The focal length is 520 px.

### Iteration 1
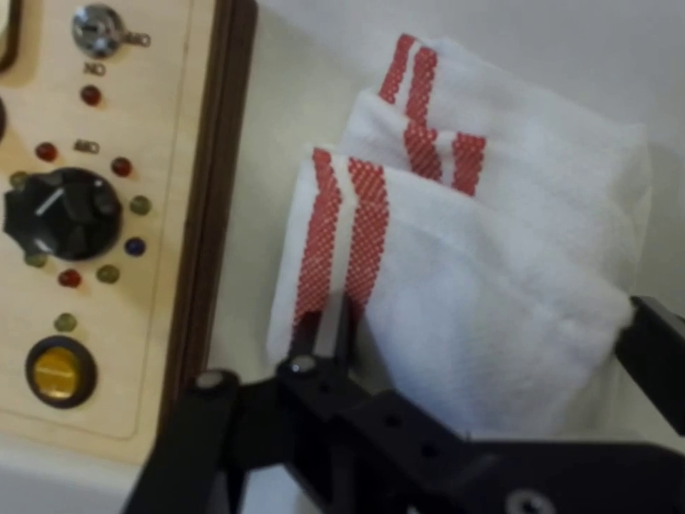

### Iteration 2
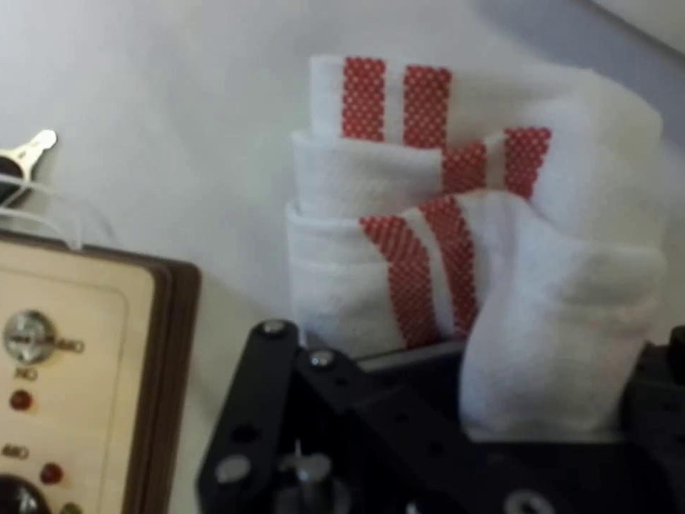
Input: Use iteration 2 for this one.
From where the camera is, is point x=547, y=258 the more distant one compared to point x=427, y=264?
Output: nope
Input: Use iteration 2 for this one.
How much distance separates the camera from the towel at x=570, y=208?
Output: 10.7 centimetres
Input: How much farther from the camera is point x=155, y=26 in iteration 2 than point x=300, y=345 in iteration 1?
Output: 5.0 centimetres
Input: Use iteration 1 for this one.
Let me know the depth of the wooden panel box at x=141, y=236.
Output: 16.2 centimetres
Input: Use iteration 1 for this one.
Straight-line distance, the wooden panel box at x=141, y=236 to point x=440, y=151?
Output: 9.2 centimetres
